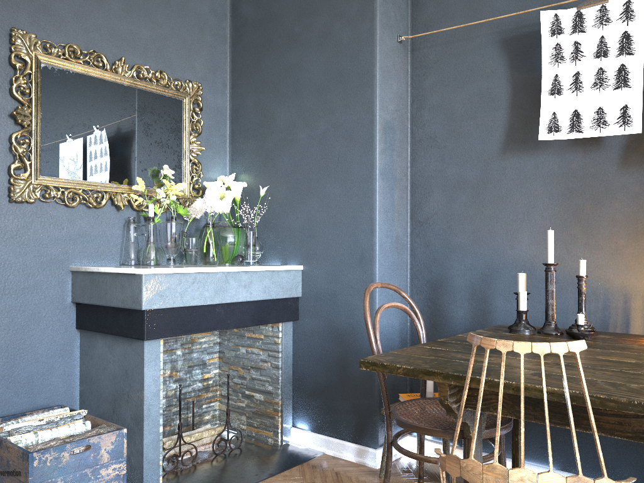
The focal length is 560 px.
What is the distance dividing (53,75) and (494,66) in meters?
2.08

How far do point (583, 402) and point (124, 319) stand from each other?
1.86m

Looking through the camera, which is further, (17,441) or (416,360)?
(17,441)

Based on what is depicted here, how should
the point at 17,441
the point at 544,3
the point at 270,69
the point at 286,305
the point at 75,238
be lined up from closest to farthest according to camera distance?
the point at 17,441
the point at 544,3
the point at 75,238
the point at 286,305
the point at 270,69

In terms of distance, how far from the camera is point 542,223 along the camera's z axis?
2532 mm

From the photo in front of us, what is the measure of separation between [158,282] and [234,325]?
50cm

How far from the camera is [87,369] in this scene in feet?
8.74

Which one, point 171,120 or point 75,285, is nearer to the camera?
point 75,285

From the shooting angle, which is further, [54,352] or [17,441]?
[54,352]

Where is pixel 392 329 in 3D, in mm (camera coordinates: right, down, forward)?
(358, 402, 2845)

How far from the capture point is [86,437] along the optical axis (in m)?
2.18

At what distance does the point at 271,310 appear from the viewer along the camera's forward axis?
2899 millimetres

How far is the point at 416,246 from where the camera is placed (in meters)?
2.94

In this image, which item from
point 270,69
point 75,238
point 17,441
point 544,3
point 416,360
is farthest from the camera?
point 270,69

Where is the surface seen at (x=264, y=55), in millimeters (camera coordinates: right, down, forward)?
(-336, -1140, 3255)

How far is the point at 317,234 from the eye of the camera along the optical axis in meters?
2.99

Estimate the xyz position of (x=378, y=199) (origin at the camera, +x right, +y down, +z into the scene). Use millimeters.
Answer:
(278, -253, 2749)

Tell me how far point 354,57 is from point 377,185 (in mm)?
679

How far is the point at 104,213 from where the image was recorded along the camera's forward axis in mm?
2811

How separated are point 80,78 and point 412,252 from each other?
6.14ft

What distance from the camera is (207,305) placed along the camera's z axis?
2577mm

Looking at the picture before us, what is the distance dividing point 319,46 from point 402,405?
6.27 ft

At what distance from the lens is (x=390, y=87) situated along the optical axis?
284 centimetres
